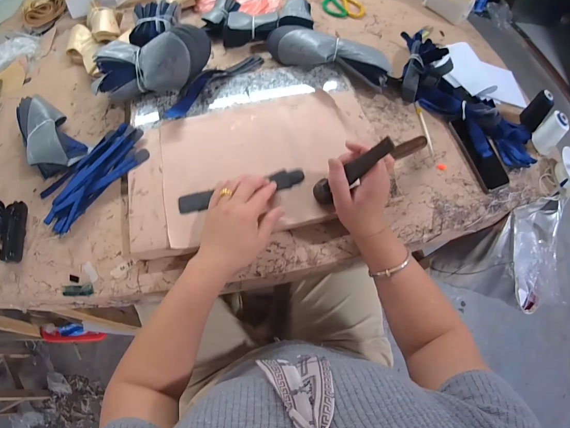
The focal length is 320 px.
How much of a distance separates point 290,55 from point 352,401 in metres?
0.545

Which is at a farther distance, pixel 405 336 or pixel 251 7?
pixel 251 7

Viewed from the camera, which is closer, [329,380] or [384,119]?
[329,380]

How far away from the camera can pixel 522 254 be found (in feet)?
1.699

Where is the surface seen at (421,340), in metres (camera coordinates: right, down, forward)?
(0.179, 0.164, 0.361)

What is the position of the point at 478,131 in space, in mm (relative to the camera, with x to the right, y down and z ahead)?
(356, -138, 488)

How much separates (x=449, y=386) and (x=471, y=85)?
1.795ft

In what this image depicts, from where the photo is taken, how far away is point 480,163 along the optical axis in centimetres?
67.2

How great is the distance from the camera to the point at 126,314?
2.250 ft

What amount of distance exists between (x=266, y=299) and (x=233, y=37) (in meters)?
0.653

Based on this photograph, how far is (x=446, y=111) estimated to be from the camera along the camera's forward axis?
52.8 cm

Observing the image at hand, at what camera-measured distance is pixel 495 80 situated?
0.540 meters

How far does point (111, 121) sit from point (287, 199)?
357mm

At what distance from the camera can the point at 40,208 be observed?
1.408ft

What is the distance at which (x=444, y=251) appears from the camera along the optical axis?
2.279 ft

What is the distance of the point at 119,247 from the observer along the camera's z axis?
1.378 ft

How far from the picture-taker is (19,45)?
1.700ft

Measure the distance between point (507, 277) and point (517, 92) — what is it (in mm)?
410

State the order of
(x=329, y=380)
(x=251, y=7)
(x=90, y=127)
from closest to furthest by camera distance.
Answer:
(x=329, y=380)
(x=90, y=127)
(x=251, y=7)

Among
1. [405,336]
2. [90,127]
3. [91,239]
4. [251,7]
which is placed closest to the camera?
[405,336]

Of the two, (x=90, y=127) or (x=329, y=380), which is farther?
(x=90, y=127)

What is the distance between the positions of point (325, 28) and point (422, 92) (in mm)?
268

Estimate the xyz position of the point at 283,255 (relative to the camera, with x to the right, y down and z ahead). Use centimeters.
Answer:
(-0.1, 5.6, 43.3)
